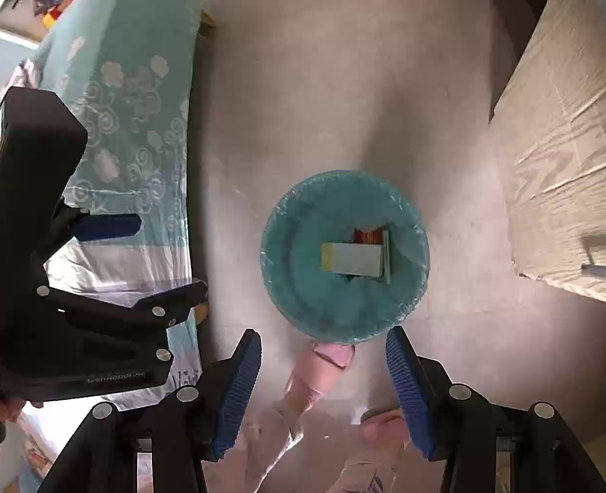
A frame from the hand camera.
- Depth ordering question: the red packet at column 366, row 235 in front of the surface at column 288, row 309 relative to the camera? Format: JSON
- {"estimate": false}
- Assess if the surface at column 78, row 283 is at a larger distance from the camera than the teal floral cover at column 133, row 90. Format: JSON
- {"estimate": false}
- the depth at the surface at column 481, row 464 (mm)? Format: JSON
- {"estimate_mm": 46}
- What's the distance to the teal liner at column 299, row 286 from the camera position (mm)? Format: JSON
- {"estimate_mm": 496}
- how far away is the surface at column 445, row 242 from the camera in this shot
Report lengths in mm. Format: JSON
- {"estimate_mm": 583}
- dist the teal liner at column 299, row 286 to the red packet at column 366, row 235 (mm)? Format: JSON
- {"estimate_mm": 154}
